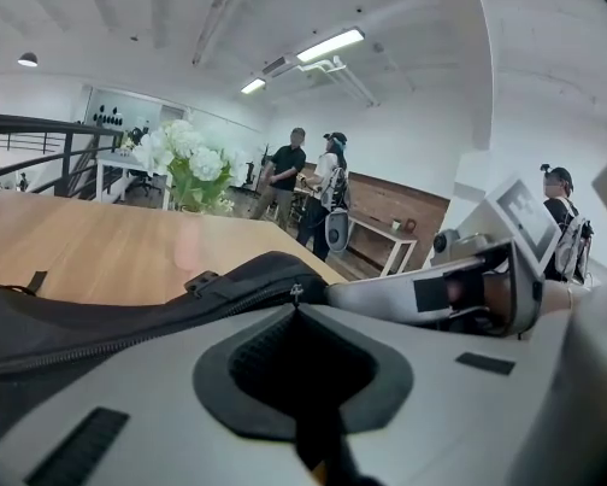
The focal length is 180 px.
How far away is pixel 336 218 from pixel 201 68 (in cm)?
536.9

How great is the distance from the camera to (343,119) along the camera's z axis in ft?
10.33

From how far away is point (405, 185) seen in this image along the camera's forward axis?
2.54m

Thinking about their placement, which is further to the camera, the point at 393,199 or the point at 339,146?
the point at 393,199

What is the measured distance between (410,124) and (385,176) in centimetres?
95.5

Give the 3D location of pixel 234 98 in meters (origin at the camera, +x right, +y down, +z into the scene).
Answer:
(-1.927, -4.023, 3.904)

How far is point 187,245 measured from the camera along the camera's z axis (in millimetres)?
327

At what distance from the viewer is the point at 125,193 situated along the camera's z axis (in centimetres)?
209.4

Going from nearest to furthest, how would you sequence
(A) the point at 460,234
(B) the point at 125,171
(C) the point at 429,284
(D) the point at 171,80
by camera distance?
(C) the point at 429,284 < (A) the point at 460,234 < (B) the point at 125,171 < (D) the point at 171,80

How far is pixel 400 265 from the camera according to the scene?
2538 mm

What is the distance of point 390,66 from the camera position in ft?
6.25

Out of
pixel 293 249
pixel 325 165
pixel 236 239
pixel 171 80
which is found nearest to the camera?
pixel 236 239

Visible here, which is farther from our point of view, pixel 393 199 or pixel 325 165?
pixel 393 199

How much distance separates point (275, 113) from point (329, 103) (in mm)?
2184

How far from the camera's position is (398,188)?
104.16 inches

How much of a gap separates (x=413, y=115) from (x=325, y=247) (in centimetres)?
256.8

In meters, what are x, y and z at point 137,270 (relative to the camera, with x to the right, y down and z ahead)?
(-0.316, 0.065, 0.275)

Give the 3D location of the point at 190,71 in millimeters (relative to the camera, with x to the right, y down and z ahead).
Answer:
(-2928, -4385, 2953)

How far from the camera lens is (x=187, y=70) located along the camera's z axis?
288.6 centimetres

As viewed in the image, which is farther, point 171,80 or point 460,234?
point 171,80

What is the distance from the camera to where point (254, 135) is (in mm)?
4706

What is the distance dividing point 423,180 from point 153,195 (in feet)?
14.36

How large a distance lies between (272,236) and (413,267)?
8.486 ft
